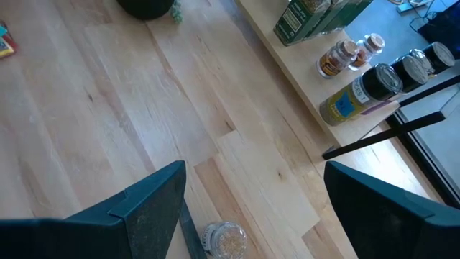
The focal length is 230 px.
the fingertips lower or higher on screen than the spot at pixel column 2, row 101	lower
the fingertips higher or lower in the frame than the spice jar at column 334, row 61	lower
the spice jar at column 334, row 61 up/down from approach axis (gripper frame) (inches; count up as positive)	1
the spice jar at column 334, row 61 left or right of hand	right
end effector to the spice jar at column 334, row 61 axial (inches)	11
